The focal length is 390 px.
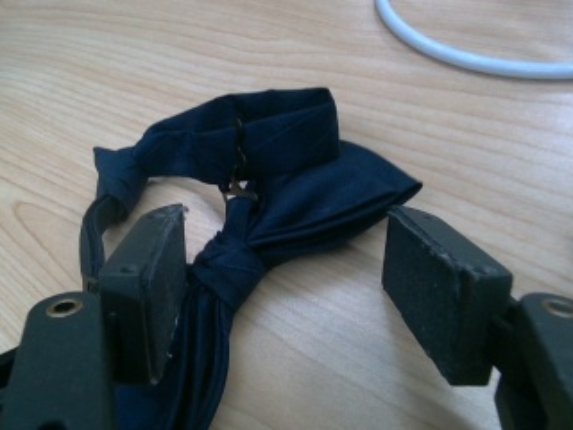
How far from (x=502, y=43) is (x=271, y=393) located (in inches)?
6.10

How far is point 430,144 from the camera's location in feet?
0.448

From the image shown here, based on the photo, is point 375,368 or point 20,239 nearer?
point 375,368

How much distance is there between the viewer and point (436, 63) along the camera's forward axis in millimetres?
158

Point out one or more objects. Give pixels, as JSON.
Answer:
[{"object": "navy bow tie", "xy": [271, 180]}]

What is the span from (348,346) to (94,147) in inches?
4.88

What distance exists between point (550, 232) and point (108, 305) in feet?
0.379

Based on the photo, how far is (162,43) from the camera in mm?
199

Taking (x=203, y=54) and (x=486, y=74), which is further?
(x=203, y=54)

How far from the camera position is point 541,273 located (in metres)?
0.108

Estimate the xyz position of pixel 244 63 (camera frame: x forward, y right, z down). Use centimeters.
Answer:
(17.8, -2.0, -7.0)

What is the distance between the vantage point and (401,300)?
3.86 inches

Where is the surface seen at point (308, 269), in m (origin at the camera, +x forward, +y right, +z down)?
(0.109, 0.006, 0.015)

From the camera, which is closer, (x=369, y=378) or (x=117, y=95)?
(x=369, y=378)

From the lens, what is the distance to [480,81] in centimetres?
14.9

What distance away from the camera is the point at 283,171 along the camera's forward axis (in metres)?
0.116

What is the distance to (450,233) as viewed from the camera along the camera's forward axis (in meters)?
0.081

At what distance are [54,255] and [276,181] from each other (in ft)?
0.285
